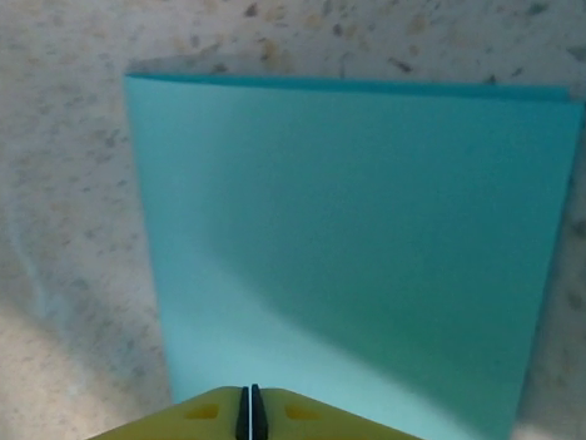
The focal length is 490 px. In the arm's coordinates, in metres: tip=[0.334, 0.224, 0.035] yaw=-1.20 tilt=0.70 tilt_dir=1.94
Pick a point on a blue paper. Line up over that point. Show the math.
Blue paper: at (351, 235)
Going straight down, the gripper lands at: (320, 345)
Offset right in the picture: about 0.005 m
Offset up in the picture: about 0.029 m
Picture right, in the arm's axes = (cos(yaw), sin(yaw)) = (cos(-1.20), sin(-1.20)) = (0.362, -0.932)
Picture up, in the arm's axes = (-sin(yaw), cos(yaw)) = (0.932, 0.362)
Move = offset right * picture right + offset up * picture up = 0.005 * (0.362, -0.932) + 0.029 * (0.932, 0.362) = (0.029, 0.006) m
New position = tip + move = (0.334, 0.224) + (0.029, 0.006) = (0.363, 0.230) m
Length of the move = sqrt(0.029^2 + 0.006^2) = 0.030 m
Lined up already (within 0.02 m)? 0.030 >= 0.02, so no
